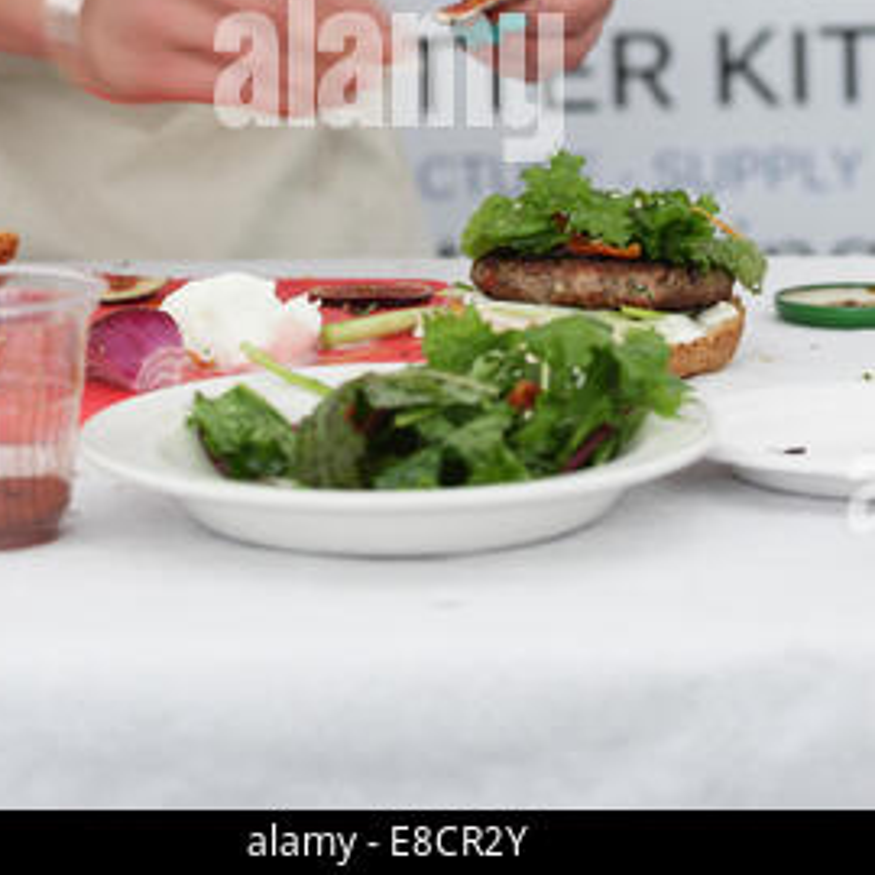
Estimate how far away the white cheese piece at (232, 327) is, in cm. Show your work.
Edges: (176, 328), (319, 311)
True span: about 5.9 cm
Apparent span = sqrt((319 - 176)^2 + (328 - 311)^2) = 144 px
Focal length: about 4080 px
Distance from the camera = focal length * true span / apparent span = 4080 * 5.9 / 144 = 167.2 cm
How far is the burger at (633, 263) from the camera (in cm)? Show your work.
Edges: (470, 217), (744, 326)
True span: about 12.4 cm
Apparent span = sqrt((744 - 470)^2 + (326 - 217)^2) = 295 px
Distance from the camera = focal length * true span / apparent span = 4080 * 12.4 / 295 = 171.5 cm
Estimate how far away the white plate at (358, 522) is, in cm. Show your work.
Edges: (84, 427), (708, 454)
True span: about 21.2 cm
Apparent span = sqrt((708 - 84)^2 + (454 - 427)^2) = 625 px
Distance from the camera = focal length * true span / apparent span = 4080 * 21.2 / 625 = 138.4 cm
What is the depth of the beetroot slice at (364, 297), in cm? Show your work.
Edges: (308, 294), (434, 294)
True span: about 5.7 cm
Apparent span = 434 - 308 = 126 px
Distance from the camera = focal length * true span / apparent span = 4080 * 5.7 / 126 = 184.6 cm
